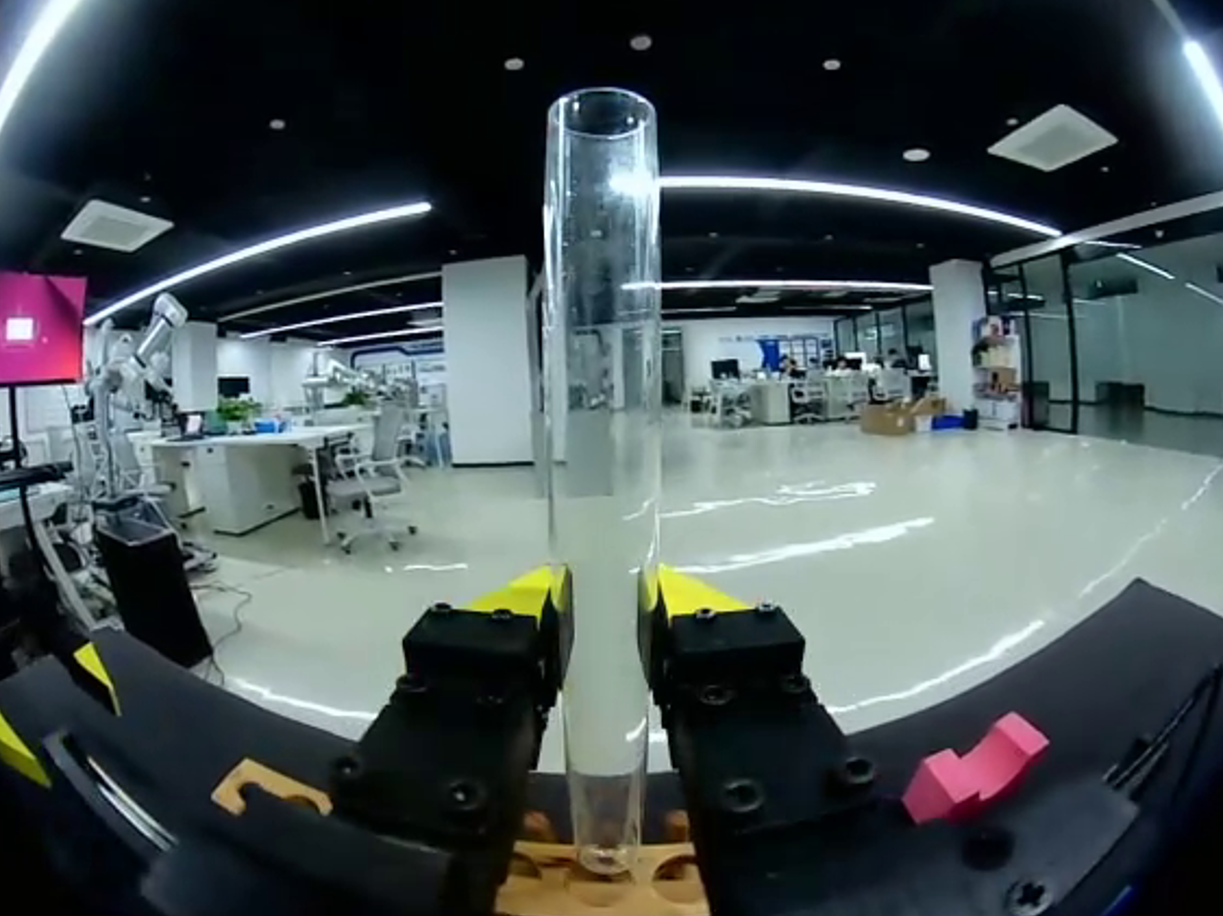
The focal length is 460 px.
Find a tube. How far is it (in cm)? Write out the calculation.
Position in the image: (599, 162)
Endpoints: (549, 481), (658, 481)
Span in pixels = 658 − 549 = 109 px
Physical span ≈ 2.1 cm
Depth = focal length × physical span / span in pixels = 460 × 2.1 / 109 = 8.9 cm
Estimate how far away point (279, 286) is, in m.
4.52
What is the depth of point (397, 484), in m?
2.67
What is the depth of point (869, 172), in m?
3.24
